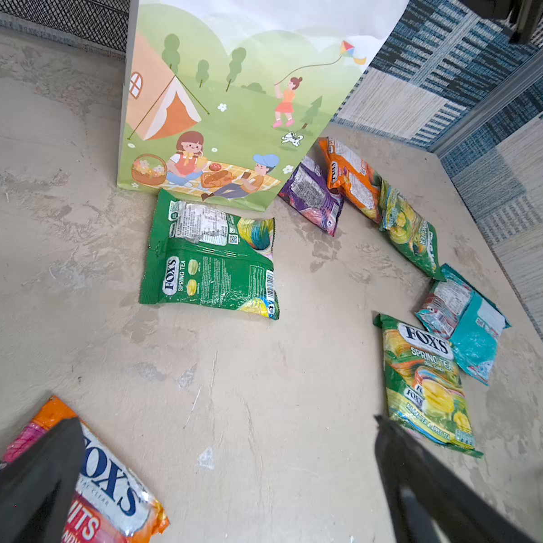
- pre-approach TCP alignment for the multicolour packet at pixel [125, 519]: 0.071 meters to the left; 0.163 meters down.
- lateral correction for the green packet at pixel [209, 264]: Left.
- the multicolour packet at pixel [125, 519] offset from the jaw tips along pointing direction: 0.056 meters.
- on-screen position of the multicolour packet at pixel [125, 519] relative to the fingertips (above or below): Below.
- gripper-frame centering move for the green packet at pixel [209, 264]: 0.017 meters to the left; 0.073 meters down.
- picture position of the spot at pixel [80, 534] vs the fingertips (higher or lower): Lower.
